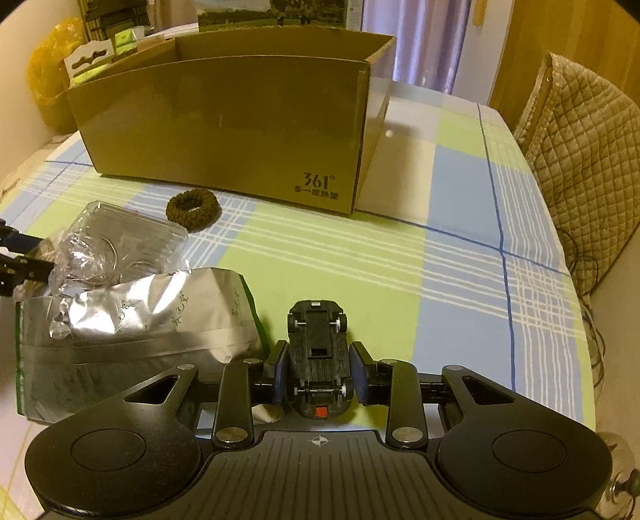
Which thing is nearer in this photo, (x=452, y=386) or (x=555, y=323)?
(x=452, y=386)

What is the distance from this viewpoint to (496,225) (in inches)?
9.95

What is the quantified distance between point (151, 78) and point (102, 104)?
0.086 meters

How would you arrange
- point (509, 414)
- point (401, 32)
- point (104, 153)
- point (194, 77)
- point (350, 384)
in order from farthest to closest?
point (401, 32) → point (104, 153) → point (194, 77) → point (350, 384) → point (509, 414)

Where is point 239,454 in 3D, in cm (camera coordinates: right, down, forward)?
(-1.6, 3.5, 5.1)

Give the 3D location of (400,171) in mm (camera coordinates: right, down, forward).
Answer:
(86, -113, 297)

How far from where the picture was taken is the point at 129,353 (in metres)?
0.109

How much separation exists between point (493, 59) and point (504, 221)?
512mm

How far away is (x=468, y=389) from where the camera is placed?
0.254 feet

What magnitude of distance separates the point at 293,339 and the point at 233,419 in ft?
0.243

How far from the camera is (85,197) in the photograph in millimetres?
270

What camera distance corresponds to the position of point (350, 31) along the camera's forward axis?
0.272 metres

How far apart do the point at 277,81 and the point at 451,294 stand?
7.58 inches

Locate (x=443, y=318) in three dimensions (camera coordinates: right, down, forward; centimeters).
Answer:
(8.5, 2.8, 19.1)

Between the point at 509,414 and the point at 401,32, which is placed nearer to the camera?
the point at 509,414

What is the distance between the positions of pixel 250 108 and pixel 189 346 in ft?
0.550

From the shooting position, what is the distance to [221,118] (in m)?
0.199

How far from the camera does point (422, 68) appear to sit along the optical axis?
107.0cm

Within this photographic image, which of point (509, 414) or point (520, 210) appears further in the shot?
point (520, 210)

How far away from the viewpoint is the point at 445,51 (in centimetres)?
95.7

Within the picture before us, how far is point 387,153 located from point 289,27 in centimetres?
21.5

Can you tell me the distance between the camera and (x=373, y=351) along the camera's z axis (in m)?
0.176

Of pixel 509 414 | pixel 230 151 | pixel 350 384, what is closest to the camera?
pixel 509 414
